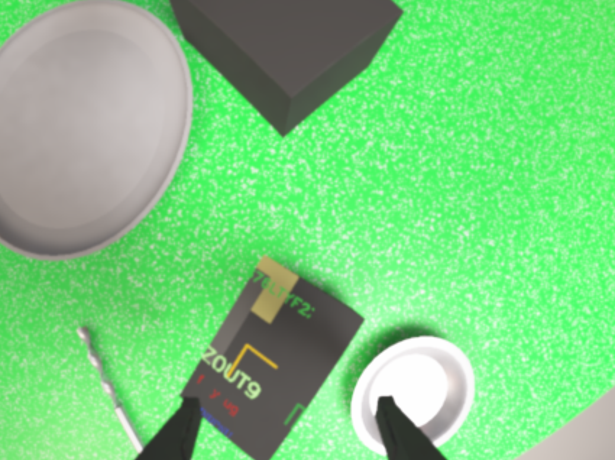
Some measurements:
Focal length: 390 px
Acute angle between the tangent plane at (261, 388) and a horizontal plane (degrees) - 27 deg
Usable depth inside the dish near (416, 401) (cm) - 1.0 centimeters
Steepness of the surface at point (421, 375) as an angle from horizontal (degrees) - 0 deg
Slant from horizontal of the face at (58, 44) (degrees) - 1 deg
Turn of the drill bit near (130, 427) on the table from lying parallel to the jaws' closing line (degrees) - 69 deg
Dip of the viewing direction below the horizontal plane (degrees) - 84 deg
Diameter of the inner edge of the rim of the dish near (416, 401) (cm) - 5.8 centimeters
